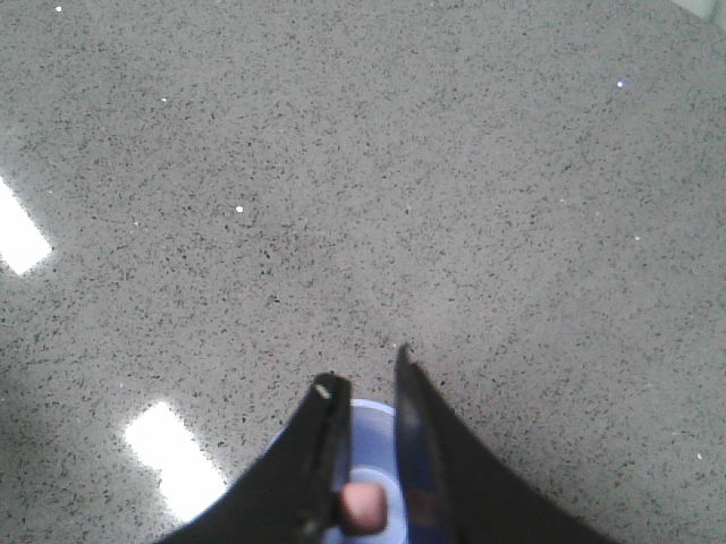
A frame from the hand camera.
Operator: Guess how far the spot at pixel (403, 28) is from the lens.
a: 154.9 cm
b: 84.7 cm
c: 25.3 cm
d: 46.3 cm
Robot: d
Operator: Which is more close to camera, the spot at pixel (75, 484) or the spot at pixel (140, 181)?
a: the spot at pixel (75, 484)
b: the spot at pixel (140, 181)
Robot: a
Operator: In terms of distance from the camera, does the spot at pixel (646, 520) exceed the spot at pixel (677, 68)?
a: No
b: Yes
Robot: a
Operator: Where along the depth axis is the spot at pixel (68, 65), counting from the camera?
a: 22.5 cm
b: 45.9 cm
c: 32.1 cm
d: 15.7 cm
Robot: b
Operator: Between the spot at pixel (403, 28) and the spot at pixel (677, 68), how far is it?
a: 21.5 cm
b: 47.1 cm
c: 9.8 cm
Robot: a
Operator: Tell me how far into the scene the spot at pixel (162, 37) sits, measured from the camera.
a: 149.6 cm
b: 26.2 cm
c: 83.7 cm
d: 46.9 cm
Robot: d
Operator: From the spot at pixel (646, 520), how far is the spot at pixel (140, 181)?
a: 24.1 cm
b: 38.1 cm
Robot: b
